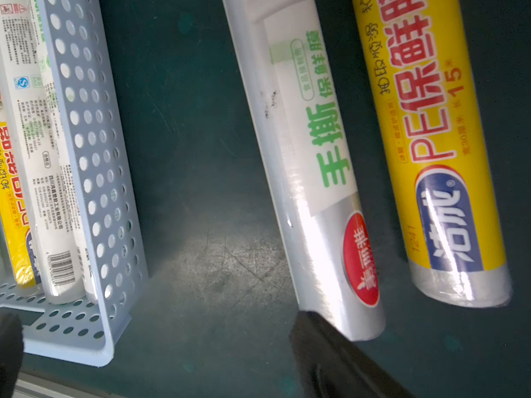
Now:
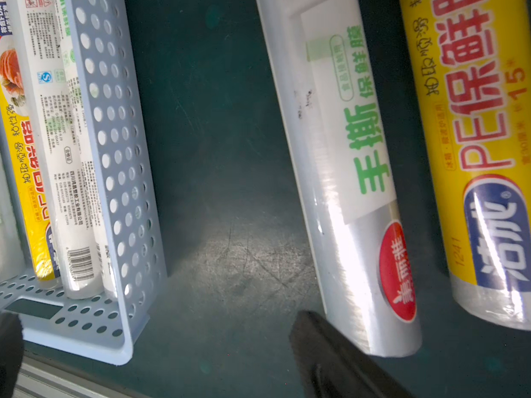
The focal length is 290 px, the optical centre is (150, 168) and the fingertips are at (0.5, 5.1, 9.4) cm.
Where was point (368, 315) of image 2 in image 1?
[336, 302]
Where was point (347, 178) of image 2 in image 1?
[311, 173]
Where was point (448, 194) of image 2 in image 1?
[402, 185]
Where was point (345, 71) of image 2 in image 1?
[306, 73]
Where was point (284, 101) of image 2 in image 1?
[252, 102]
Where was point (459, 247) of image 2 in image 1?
[414, 234]
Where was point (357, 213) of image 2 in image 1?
[322, 206]
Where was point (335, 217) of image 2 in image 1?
[302, 210]
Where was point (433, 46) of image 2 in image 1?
[383, 49]
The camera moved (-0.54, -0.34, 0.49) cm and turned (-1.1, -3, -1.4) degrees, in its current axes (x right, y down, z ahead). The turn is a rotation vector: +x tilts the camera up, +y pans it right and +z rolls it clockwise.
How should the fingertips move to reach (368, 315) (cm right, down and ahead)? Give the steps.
In image 1: (336, 302)
Lens distortion: small
Corrected for the turn = (336, 302) rotated by (1.1, 3, 1.4) degrees = (353, 305)
Shift in x = 353 − 368 = -15 px
Pixels from centre = 353 − 150 = 203 px
Depth = (focal length × move right − pixels from centre × move ahead) ÷ shift = (290 × (-0.54) − 203 × 0.49) ÷ (-15) = (-156.6 − 99.47) ÷ (-15) = -256.07 ÷ (-15) = 17.1 cm
Right of the camera ≈ 12.9 cm
Down from the camera ≈ 8.1 cm
From the fingertips = (right, down, depth) − fingertips = (12.9, 8.1, 17.1) − (0.5, 5.1, 9.4) = (12.4, 3.0, 7.7) cm
If I closed now, would that point be between the fingertips? no
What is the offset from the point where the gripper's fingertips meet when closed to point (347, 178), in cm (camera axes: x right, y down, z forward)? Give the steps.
In image 1: (311, 173)
Lens distortion: small
Corrected for the turn = (311, 173) rotated by (1.1, 3, 1.4) degrees = (331, 172)
Shift in x = 331 − 347 = -16 px
Pixels from centre = 331 − 150 = 181 px
Depth = (focal length × move right − pixels from centre × move ahead) ÷ shift = (290 × (-0.54) − 181 × 0.49) ÷ (-16) = (-156.6 − 88.69) ÷ (-16) = -245.29 ÷ (-16) = 15.3 cm
Right of the camera = (x − centre x) × depth ÷ focal length = (347 − 150) × 15.3 ÷ 290 = 10.4 cm
Down from the camera = (y − centre y) × depth ÷ focal length = (178 − 168) × 15.3 ÷ 290 = 0.5 cm
From the fingertips = (right, down, depth) − fingertips = (10.4, 0.5, 15.3) − (0.5, 5.1, 9.4) = (9.9, -4.6, 5.9) cm
If I closed now, would that point be between the fingertips? no
